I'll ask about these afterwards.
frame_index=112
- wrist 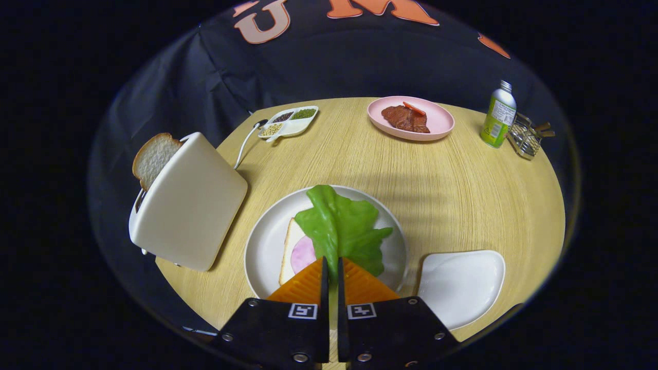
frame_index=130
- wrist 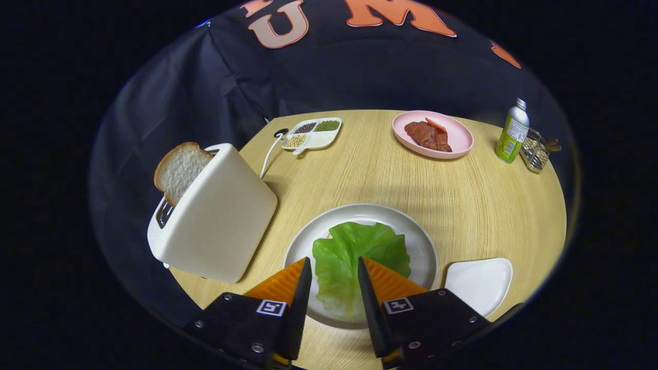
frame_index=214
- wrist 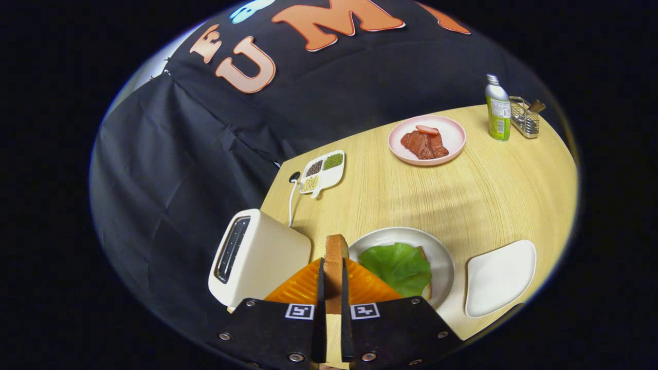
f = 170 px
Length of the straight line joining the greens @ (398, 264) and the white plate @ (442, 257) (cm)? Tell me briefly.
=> Best guess: 6.8 centimeters.
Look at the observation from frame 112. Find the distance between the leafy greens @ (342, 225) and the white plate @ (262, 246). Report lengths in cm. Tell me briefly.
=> Close to 12.4 centimeters.
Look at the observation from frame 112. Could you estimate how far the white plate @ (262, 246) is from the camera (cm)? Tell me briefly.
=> The camera is 20.5 centimeters from the white plate @ (262, 246).
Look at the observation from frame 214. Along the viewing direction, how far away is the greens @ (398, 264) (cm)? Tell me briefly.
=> The greens @ (398, 264) sits about 21.4 centimeters away.
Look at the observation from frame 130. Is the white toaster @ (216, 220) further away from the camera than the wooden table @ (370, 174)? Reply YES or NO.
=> NO.
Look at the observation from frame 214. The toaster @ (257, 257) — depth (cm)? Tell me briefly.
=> It's about 22.3 centimeters away.
